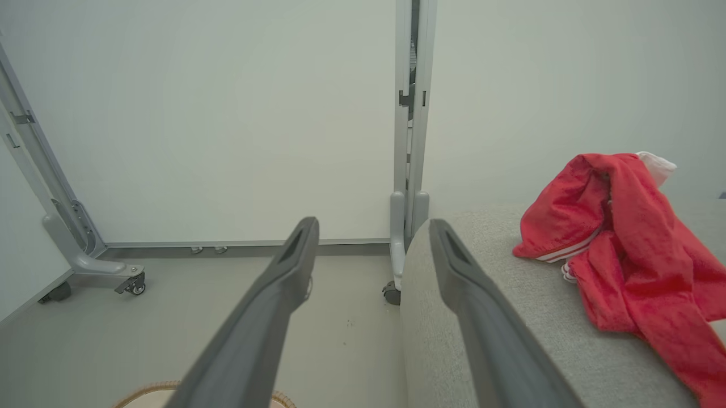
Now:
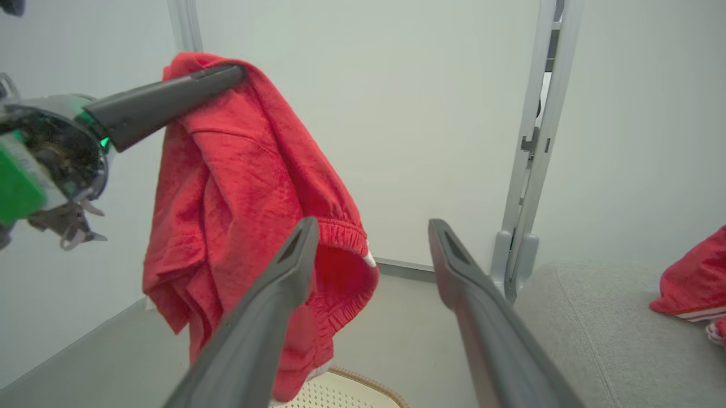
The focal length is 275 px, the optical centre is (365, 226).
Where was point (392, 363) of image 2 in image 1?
[298, 349]
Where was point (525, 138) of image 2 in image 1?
[402, 92]
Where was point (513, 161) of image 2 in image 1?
[393, 117]
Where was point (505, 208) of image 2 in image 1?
[393, 168]
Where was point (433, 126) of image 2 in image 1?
[305, 83]
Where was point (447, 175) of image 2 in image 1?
[331, 138]
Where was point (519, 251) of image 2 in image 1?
[413, 210]
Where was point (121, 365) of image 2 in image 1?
out of view
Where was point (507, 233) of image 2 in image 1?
[400, 194]
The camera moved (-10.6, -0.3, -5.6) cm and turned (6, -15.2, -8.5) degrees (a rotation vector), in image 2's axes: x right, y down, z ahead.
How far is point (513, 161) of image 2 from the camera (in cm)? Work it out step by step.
In image 1: (393, 117)
Lens distortion: small
Without the rotation = (393, 117) rotated by (-6, 15.2, 8.5) degrees = (483, 154)
Parallax in x = 483 - 513 = -30 px
Pixels from centre = 483 - 365 = 118 px
Depth = (focal length * move right - pixels from centre * move ahead) / parallax = (275 * (-10.6) - 118 * (-5.6)) / (-30) = (-2915 - (-660.8)) / (-30) = -2254.2 / (-30) = 75.1 cm
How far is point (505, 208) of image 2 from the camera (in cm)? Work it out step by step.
In image 1: (393, 168)
Lens distortion: small
Without the rotation = (393, 168) rotated by (-6, 15.2, 8.5) degrees = (476, 205)
Parallax in x = 476 - 505 = -29 px
Pixels from centre = 476 - 365 = 111 px
Depth = (focal length * move right - pixels from centre * move ahead) / parallax = (275 * (-10.6) - 111 * (-5.6)) / (-29) = (-2915 - (-621.6)) / (-29) = -2293.4 / (-29) = 79.1 cm
